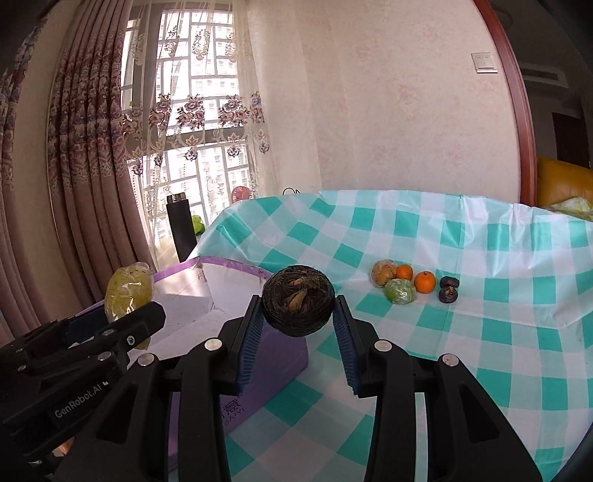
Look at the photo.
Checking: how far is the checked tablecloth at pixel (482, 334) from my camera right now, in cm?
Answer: 24.5
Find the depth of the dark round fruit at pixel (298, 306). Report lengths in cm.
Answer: 10.9
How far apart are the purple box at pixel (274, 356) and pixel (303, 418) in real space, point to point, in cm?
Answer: 8.3
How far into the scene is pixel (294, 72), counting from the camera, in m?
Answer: 0.836
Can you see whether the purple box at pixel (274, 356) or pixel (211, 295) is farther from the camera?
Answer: pixel (211, 295)
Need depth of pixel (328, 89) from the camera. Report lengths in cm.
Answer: 87.9
